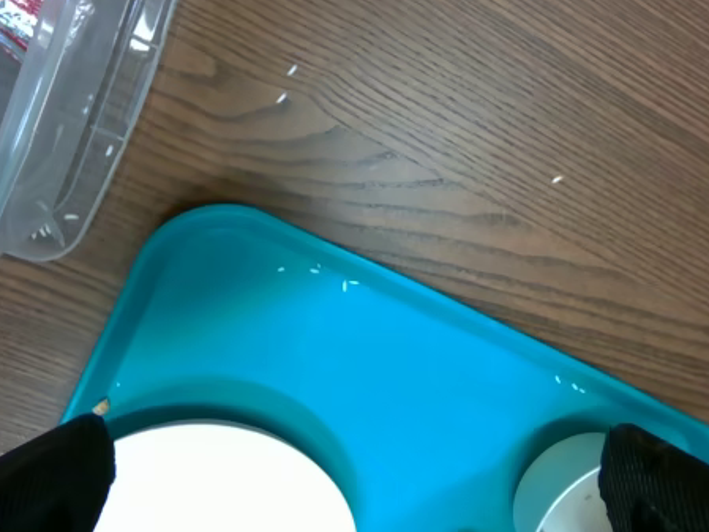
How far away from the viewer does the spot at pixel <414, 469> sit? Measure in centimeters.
Somewhere near 32.5 centimeters.

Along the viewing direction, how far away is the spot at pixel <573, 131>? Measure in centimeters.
Roughly 29.0 centimeters from the viewpoint.

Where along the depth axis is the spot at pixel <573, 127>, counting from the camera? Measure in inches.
Depth: 11.4 inches.

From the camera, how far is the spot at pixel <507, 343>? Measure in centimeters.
Around 31.1 centimeters.

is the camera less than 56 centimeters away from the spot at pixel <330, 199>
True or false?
True.

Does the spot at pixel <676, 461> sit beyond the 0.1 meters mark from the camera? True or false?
False.

